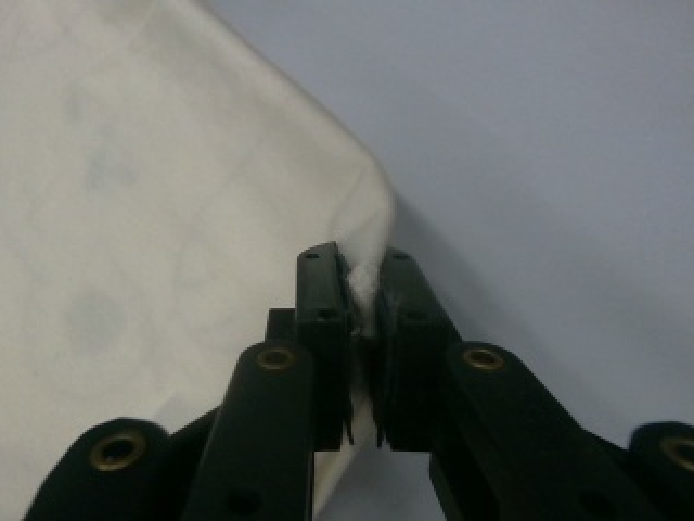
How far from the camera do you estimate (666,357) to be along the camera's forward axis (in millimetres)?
141

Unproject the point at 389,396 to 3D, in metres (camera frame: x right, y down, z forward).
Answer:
(0.007, 0.023, 0.079)

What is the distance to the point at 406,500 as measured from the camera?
0.411 ft

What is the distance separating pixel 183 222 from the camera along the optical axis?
6.16 inches

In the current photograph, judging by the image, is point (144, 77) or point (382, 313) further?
point (144, 77)

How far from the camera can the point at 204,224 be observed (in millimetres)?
153

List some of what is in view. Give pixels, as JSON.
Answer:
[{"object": "cloth", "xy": [83, 270]}]

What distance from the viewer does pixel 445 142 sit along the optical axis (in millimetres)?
180

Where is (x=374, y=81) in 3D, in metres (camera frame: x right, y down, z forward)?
(0.011, -0.074, 0.196)

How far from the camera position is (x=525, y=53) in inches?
7.88

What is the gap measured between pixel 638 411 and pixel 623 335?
21 millimetres

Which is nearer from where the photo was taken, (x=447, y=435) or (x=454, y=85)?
(x=447, y=435)

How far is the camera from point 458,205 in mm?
167

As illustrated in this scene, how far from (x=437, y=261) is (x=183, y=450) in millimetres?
111

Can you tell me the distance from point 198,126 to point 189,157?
0.012m

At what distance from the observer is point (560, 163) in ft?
0.569

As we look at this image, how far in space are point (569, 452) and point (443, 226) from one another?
112mm
